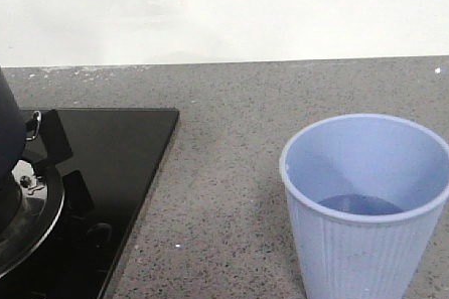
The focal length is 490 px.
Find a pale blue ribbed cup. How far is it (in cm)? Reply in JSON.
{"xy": [371, 178], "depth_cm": 28.9}
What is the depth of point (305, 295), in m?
0.318
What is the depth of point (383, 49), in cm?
50.6
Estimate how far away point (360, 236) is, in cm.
22.6
